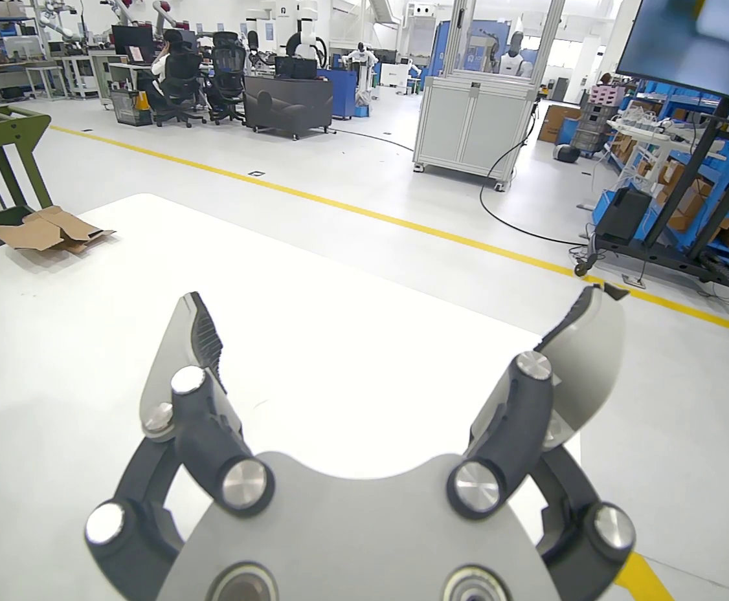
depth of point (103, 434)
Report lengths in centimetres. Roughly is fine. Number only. 33
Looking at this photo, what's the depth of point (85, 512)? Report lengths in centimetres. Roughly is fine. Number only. 28
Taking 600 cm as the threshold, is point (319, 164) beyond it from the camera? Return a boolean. False
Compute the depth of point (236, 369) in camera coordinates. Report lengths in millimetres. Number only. 409
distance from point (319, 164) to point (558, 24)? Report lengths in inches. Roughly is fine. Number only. 92
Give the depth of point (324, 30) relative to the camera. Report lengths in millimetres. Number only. 4770
